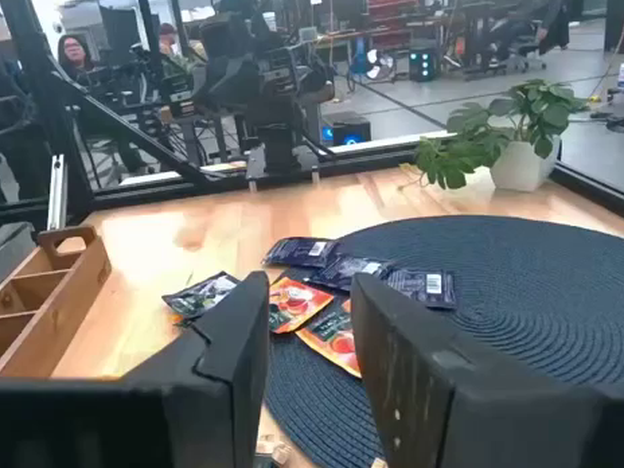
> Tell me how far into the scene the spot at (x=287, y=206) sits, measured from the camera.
0.657 meters.
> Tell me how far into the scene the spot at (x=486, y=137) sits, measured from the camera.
0.583 meters.
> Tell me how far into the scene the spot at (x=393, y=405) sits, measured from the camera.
0.081 meters.
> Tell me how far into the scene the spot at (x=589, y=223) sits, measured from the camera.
0.500 meters.
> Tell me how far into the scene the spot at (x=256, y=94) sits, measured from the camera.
0.559 meters.
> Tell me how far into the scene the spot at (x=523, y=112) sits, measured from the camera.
0.563 meters.
